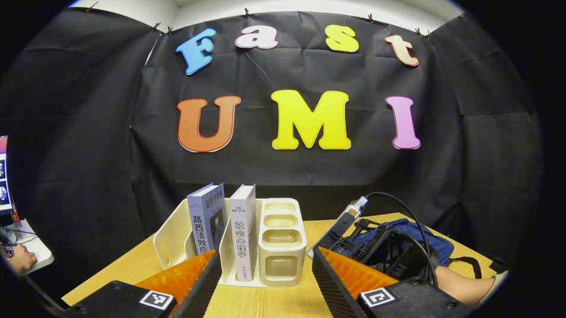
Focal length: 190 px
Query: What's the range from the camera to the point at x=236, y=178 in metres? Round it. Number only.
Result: 0.79
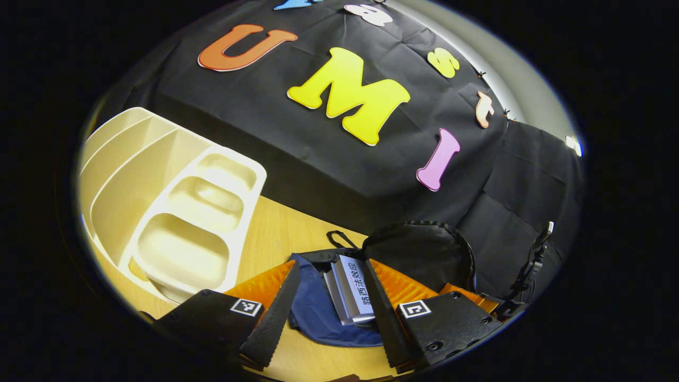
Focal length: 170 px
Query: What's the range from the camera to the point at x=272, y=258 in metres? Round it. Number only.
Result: 0.30
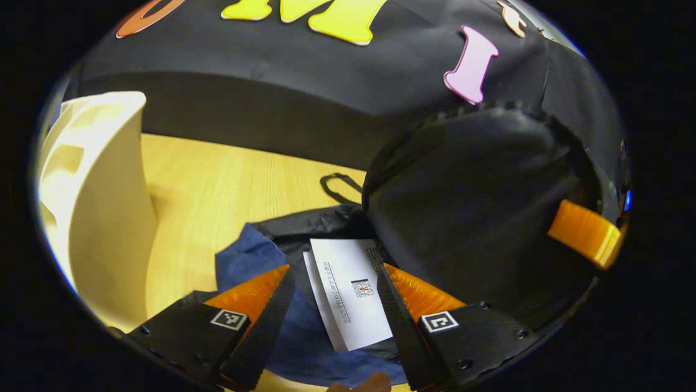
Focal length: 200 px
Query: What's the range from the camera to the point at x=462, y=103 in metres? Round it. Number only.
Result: 0.45
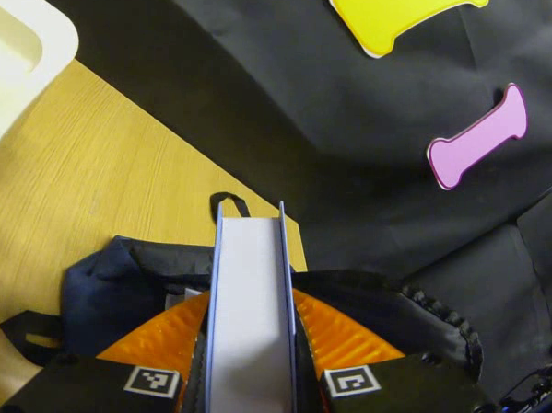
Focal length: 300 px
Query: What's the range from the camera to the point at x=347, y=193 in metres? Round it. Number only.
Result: 0.61
